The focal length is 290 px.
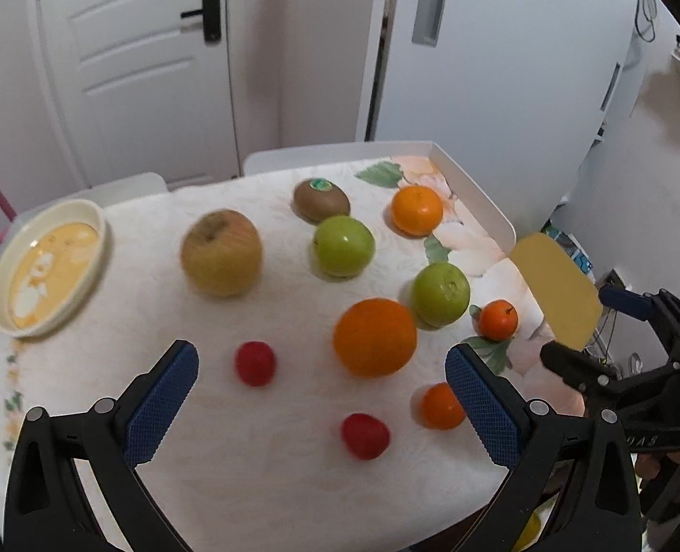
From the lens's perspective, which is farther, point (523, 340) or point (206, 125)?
point (206, 125)

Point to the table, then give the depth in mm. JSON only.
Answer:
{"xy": [102, 373], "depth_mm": 187}

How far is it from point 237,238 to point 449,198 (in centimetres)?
28.2

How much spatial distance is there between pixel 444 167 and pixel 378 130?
12.8 centimetres

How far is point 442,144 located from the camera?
1.617 feet

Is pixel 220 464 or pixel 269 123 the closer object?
pixel 220 464

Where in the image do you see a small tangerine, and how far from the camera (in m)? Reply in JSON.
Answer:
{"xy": [497, 319], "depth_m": 0.236}

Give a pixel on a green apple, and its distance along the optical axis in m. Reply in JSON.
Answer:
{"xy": [441, 294], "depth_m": 0.227}

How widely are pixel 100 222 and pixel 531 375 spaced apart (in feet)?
1.591

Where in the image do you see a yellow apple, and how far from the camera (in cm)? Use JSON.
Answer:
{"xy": [221, 254], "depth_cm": 20.9}

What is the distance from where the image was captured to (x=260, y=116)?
3.464 feet

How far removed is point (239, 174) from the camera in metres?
1.260

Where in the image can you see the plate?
(1, 273)

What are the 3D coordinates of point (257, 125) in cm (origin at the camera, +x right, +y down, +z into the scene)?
(-34.3, -63.0, 108.7)

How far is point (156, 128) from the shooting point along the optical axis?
2.979ft

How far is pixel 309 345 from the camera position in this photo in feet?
0.787

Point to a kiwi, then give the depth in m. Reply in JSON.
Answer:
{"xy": [322, 200], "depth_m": 0.295}

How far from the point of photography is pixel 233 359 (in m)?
0.223

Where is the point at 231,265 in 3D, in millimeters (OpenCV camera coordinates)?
(-82, -7, 214)

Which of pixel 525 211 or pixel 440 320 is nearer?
pixel 440 320

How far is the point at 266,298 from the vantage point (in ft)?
0.858

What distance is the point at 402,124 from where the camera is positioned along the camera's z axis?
43.1cm

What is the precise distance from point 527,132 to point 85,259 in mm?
864
